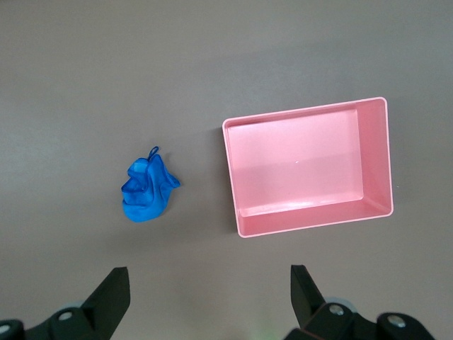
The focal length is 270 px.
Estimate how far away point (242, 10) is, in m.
0.578
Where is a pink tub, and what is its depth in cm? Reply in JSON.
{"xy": [310, 166], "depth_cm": 63.2}
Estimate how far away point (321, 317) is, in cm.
10.2
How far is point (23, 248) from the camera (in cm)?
65.6
